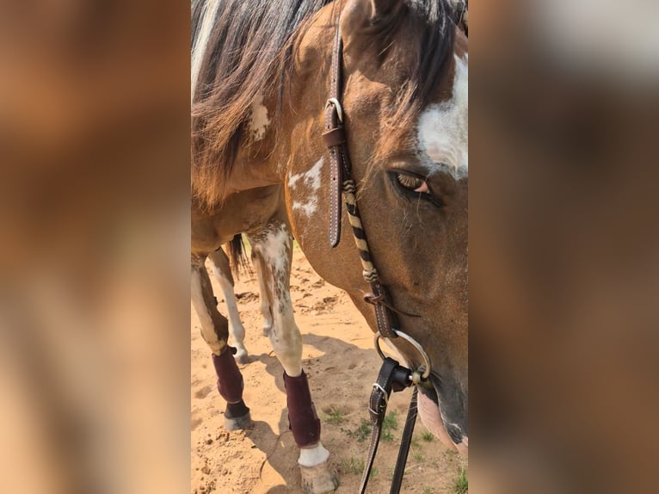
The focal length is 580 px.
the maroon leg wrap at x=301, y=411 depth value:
1.8 metres.
